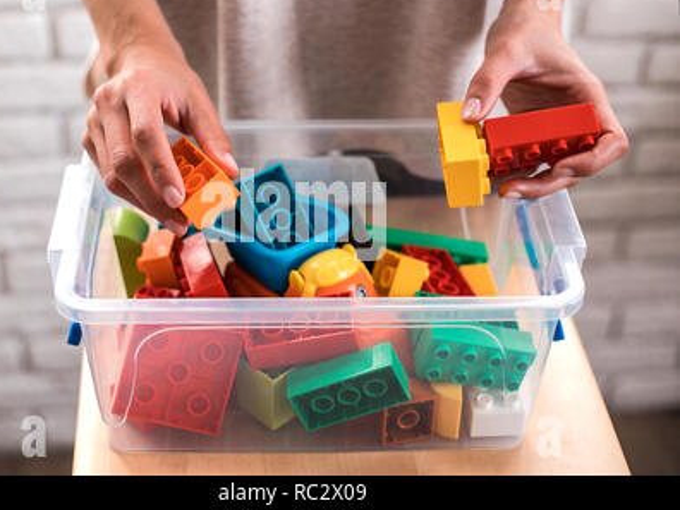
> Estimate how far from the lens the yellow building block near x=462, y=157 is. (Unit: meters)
Approx. 0.638 m
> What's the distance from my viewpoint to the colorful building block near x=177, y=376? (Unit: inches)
Approx. 25.4 in
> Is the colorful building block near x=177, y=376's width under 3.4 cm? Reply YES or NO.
NO
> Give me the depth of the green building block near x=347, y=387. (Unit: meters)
Approx. 0.634 m
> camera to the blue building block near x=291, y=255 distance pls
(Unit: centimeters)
Approx. 66.0 cm
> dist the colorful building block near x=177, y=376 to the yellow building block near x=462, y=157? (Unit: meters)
Approx. 0.199 m
